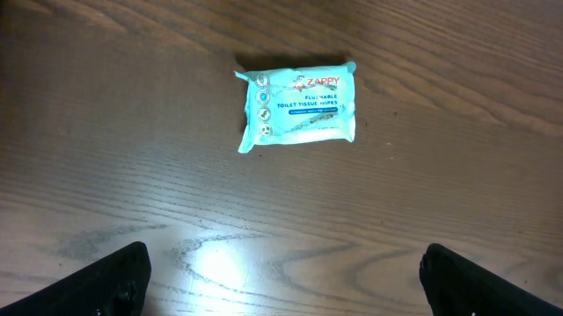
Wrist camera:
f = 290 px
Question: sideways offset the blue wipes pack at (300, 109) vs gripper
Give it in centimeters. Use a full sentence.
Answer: The horizontal offset in the image from the tool tip to the blue wipes pack at (300, 109) is 1.7 cm to the right.

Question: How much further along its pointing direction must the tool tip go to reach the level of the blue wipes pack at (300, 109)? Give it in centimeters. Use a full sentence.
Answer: Along where the gripper points, the separation between its tips and the blue wipes pack at (300, 109) is 19.7 cm.

